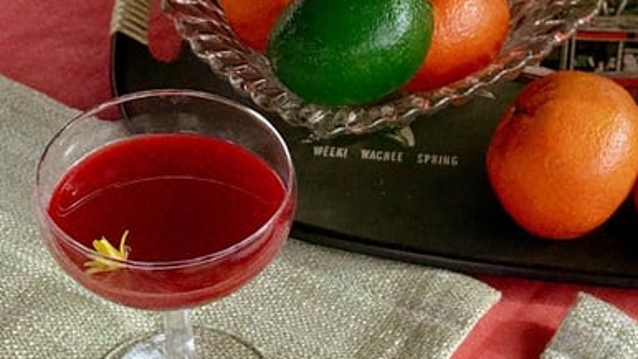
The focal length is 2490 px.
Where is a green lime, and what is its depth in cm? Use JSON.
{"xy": [351, 37], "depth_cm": 93.1}
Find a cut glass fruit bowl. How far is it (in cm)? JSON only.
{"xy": [258, 80], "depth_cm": 99.5}
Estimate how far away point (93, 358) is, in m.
0.943
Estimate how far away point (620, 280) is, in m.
0.951
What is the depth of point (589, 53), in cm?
102.3
